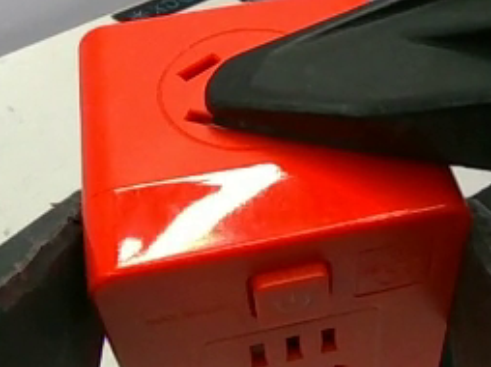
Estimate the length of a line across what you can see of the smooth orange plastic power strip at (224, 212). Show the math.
True size ≈ 5.3 cm
Opposite edges: (87, 245), (431, 165)
Apparent size = √((431 − 87)² + (245 − 165)²) = 353 px
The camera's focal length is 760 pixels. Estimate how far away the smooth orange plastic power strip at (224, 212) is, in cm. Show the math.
Distance = focal length × true size / apparent size = 760 × 5.3 / 353 = 11.4 cm
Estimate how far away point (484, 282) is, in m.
0.11
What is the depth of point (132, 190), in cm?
11.6
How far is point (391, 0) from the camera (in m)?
0.13
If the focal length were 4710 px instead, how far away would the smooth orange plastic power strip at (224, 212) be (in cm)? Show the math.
Distance = focal length × true size / apparent size = 4710 × 5.3 / 353 = 70.7 cm
